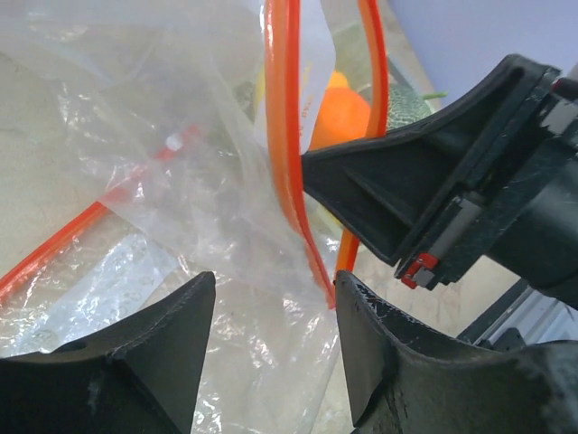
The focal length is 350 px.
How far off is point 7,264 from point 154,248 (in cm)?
11.0

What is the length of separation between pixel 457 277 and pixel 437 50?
2.370 feet

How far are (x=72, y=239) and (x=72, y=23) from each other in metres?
0.233

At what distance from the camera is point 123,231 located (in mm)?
320

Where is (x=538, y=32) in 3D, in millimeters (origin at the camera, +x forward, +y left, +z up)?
(584, -412, 315)

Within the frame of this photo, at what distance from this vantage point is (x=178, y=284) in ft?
1.079

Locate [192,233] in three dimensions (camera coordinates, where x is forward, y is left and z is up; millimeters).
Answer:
(353, 101, -14)

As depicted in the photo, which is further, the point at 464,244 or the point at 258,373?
the point at 258,373

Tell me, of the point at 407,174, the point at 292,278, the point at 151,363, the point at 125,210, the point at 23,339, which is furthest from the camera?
the point at 292,278

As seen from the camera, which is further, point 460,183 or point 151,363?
point 460,183

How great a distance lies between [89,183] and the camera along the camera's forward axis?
0.319 m

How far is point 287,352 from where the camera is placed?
14.25 inches

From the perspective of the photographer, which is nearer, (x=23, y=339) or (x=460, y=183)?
(x=460, y=183)

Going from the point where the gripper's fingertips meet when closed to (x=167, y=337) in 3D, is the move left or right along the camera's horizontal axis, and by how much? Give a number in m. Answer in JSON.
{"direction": "left", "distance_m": 0.024}

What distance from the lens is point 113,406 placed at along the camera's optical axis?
6.2 cm

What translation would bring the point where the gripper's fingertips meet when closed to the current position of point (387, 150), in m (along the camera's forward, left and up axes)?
(0.015, -0.052, 0.057)

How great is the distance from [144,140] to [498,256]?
1.092 ft

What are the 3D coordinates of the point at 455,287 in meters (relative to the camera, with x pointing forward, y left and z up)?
(0.534, -0.248, -0.102)

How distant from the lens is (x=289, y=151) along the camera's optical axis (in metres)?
0.150

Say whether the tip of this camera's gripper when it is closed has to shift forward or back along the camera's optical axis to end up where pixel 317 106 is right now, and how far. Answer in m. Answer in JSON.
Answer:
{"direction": "forward", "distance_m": 0.045}

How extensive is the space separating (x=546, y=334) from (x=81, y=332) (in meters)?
0.708

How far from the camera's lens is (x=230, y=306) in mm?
347

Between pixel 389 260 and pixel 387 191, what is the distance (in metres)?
0.034

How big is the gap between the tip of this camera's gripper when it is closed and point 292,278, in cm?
24.8

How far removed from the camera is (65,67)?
34.3cm

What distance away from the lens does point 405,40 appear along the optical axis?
0.719 meters

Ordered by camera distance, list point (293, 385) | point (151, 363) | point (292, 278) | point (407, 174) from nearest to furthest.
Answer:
point (151, 363)
point (407, 174)
point (293, 385)
point (292, 278)
